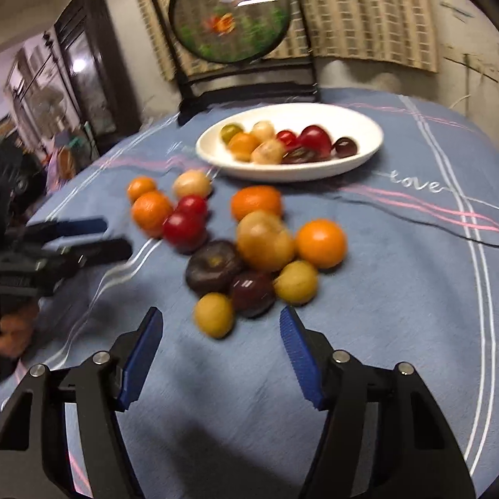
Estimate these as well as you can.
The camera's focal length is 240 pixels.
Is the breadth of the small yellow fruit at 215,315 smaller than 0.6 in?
no
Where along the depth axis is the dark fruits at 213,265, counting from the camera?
Estimated at 16.4 cm.
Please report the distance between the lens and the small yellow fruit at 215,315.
About 13.8 cm.
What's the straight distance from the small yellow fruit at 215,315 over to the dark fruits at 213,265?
About 3.9 cm.
